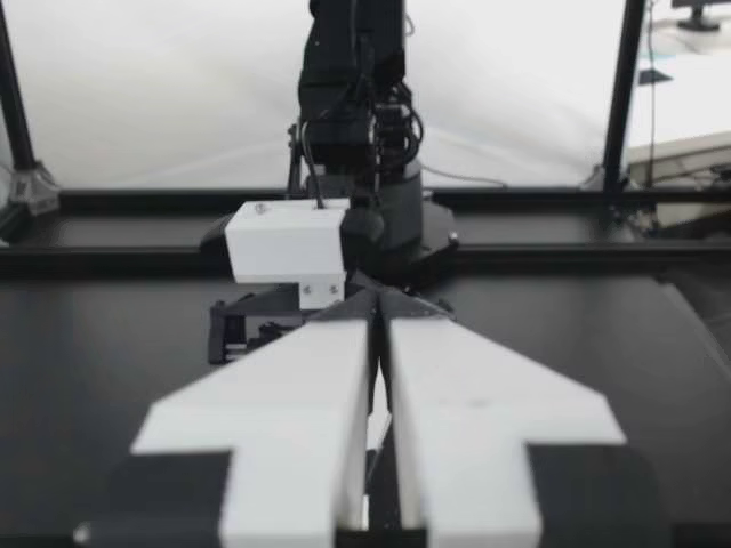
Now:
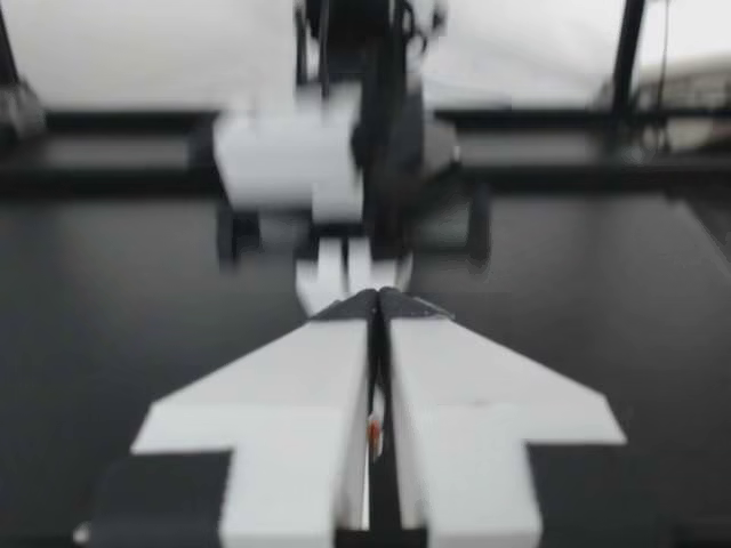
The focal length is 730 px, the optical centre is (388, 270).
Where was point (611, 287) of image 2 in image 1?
[604, 366]
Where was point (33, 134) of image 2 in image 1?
[47, 214]
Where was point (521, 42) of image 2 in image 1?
[515, 127]
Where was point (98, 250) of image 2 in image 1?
[108, 330]
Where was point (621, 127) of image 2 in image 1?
[613, 211]
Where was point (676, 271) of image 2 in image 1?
[667, 350]
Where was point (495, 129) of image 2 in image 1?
[491, 210]
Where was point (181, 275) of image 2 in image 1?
[187, 355]
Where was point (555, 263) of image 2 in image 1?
[550, 342]
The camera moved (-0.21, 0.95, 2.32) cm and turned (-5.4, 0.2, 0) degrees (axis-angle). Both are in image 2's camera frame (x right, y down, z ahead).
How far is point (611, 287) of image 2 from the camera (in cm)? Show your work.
Match in image 1: (604, 366)
Lens distortion: small
Corrected for the turn = (604, 366) rotated by (5.4, -0.2, 0) degrees = (600, 297)
Parallax in x = 600 - 611 = -11 px
Pixels from centre = 600 - 388 = 212 px
Depth = (focal length × move right - pixels from centre × move ahead) / parallax = (730 × (-0.21) - 212 × 2.32) / (-11) = (-153.3 - 491.84) / (-11) = -645.14 / (-11) = 58.6 cm
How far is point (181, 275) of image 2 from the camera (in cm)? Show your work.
Match in image 1: (187, 355)
Lens distortion: small
Corrected for the turn = (187, 355) rotated by (5.4, -0.2, 0) degrees = (186, 286)
Parallax in y = 286 - 275 = 11 px
Pixels from centre = 286 - 270 = 16 px
Depth = (focal length × move down - pixels from centre × move ahead) / parallax = (730 × 0.95 - 16 × 2.32) / 11 = (693.5 - 37.12) / 11 = 656.38 / 11 = 59.7 cm
